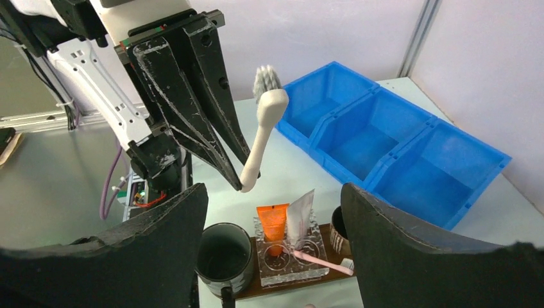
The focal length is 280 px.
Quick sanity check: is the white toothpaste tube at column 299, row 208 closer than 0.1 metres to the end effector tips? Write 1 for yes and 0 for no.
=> 0
